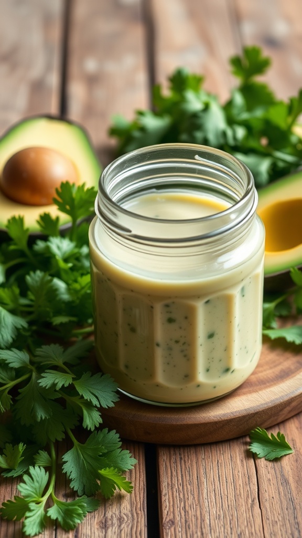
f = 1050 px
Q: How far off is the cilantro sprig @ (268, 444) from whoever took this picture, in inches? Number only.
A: 17.7
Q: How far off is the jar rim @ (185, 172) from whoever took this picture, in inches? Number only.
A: 18.6
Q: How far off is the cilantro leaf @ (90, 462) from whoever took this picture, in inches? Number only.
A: 17.0
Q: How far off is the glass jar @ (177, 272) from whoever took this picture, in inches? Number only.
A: 16.6
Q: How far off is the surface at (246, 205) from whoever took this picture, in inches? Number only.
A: 16.7
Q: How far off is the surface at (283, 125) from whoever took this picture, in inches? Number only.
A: 23.3
